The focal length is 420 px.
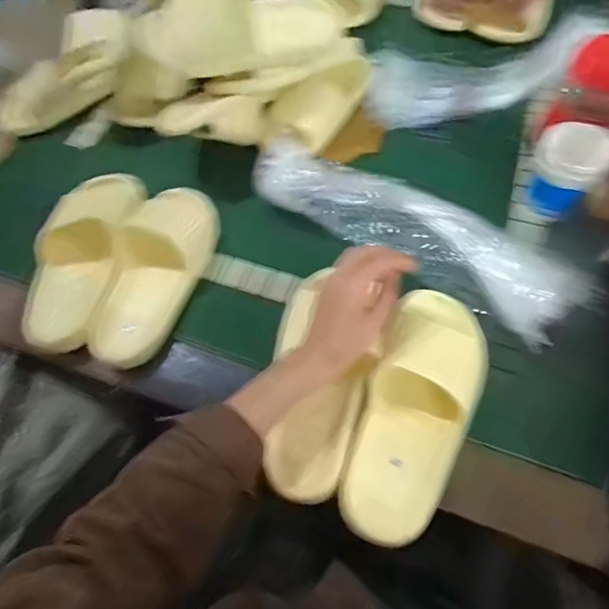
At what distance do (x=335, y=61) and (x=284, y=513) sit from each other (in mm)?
640

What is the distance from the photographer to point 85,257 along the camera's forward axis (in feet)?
1.76

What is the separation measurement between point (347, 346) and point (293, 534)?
25.2 centimetres

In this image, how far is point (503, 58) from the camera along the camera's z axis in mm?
728

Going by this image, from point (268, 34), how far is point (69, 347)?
1.529 feet

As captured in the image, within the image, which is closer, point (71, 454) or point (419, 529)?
point (419, 529)

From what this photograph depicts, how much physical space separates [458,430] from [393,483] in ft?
0.26

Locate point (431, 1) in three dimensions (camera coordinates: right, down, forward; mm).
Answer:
(234, -555, 766)

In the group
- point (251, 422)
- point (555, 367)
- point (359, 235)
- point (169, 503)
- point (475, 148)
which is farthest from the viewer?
point (475, 148)

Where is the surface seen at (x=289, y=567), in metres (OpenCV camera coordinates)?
(-0.017, 0.299, 0.472)

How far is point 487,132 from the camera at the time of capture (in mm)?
620

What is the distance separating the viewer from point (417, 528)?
1.213 feet

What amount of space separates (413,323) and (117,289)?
34.3 cm

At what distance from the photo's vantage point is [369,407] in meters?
0.41

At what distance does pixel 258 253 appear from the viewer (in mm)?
552

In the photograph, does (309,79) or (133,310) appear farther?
(309,79)

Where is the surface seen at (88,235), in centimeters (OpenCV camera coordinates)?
(-26.9, -8.6, 52.5)

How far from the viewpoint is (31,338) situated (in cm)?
47.7

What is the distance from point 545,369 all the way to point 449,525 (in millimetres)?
209

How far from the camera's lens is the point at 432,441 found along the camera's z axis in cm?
39.6

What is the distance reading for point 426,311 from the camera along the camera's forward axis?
453mm

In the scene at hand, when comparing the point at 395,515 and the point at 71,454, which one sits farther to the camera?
the point at 71,454

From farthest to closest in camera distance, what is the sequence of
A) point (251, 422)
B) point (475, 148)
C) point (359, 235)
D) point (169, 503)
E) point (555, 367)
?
point (475, 148)
point (359, 235)
point (555, 367)
point (251, 422)
point (169, 503)
